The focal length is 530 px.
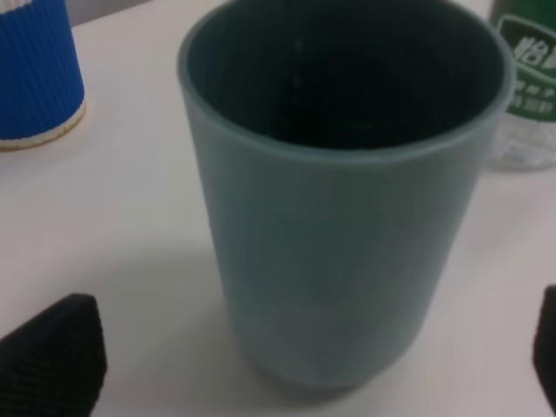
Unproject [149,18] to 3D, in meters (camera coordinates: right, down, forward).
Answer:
(-0.081, -0.119, 0.340)

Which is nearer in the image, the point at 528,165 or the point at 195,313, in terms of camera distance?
the point at 195,313

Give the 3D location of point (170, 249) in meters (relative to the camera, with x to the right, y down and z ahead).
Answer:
(-0.037, 0.016, 0.183)

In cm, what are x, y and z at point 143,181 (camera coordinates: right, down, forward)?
(-5.4, -1.0, 21.3)

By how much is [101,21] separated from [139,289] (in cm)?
23.1

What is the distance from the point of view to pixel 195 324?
0.526ft

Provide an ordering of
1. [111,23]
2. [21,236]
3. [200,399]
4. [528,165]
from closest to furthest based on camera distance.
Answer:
[200,399], [21,236], [528,165], [111,23]

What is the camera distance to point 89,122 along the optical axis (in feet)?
0.808

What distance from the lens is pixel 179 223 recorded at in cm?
19.4

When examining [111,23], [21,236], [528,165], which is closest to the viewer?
[21,236]

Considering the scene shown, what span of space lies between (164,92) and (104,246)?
110mm

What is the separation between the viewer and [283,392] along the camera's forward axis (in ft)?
0.480

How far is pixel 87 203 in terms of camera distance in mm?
202

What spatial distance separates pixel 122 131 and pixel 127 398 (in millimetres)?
134

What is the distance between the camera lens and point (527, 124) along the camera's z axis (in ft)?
0.759

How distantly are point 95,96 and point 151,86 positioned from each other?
1.09 inches

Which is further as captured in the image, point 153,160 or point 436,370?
point 153,160

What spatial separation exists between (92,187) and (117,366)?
0.277 feet

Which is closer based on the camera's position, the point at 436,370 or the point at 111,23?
the point at 436,370

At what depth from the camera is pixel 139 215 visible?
197 mm

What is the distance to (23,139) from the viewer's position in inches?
9.08

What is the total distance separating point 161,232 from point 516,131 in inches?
6.25

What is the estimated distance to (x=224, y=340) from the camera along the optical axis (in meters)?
0.157
